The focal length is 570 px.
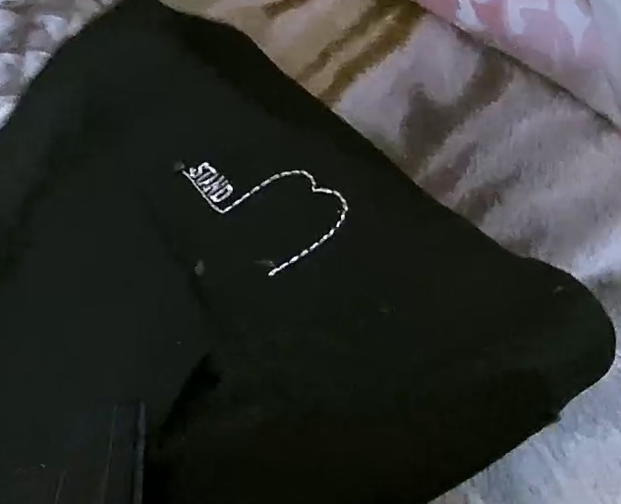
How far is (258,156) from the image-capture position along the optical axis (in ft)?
0.56

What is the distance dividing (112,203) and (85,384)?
2.59 inches

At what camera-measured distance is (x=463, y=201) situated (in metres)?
0.16

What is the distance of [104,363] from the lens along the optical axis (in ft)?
0.52

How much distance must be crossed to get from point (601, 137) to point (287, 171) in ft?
0.31

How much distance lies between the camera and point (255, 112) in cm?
18.5

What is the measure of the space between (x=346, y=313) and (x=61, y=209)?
135 millimetres

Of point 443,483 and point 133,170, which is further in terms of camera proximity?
point 133,170

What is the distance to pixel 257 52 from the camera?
228 millimetres

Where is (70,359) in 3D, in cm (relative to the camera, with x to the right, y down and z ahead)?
(-7.5, 3.5, 16.8)

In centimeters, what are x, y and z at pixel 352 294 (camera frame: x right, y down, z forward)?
(1.0, 0.9, 13.0)

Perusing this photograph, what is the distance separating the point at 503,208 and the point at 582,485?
2.98 inches

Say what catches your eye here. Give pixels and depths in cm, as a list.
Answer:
- pants (297, 298): 13.5 cm

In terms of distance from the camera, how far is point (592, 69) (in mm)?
144

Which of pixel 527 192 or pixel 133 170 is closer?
pixel 527 192

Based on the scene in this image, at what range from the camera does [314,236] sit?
145 millimetres

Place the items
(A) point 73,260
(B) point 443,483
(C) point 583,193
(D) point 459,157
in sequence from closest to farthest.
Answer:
(B) point 443,483
(C) point 583,193
(D) point 459,157
(A) point 73,260

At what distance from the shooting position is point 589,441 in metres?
0.11
